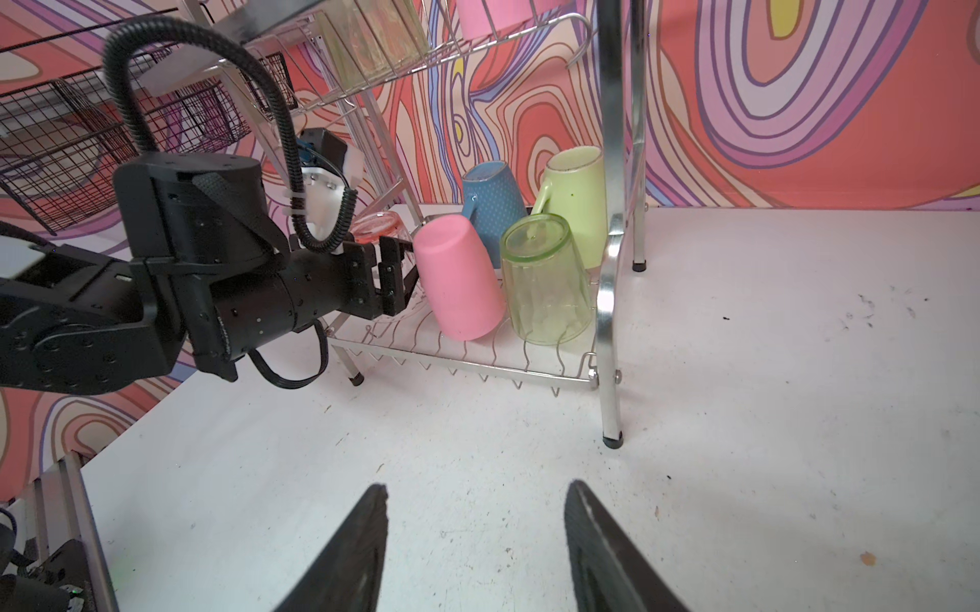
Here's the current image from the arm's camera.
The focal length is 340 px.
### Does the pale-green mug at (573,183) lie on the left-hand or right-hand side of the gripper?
The answer is right.

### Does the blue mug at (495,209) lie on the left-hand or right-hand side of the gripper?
The answer is right.

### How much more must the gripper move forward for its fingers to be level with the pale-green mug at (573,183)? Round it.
Around 29 cm to go.

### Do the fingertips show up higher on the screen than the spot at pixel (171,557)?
Yes.

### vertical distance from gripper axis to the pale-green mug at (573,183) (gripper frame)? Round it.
It's 4 cm up.

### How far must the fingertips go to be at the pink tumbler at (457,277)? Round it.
approx 24 cm

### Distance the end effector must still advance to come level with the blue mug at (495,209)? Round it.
About 33 cm.

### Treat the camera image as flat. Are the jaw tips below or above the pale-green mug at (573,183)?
In the camera image, the jaw tips are below the pale-green mug at (573,183).

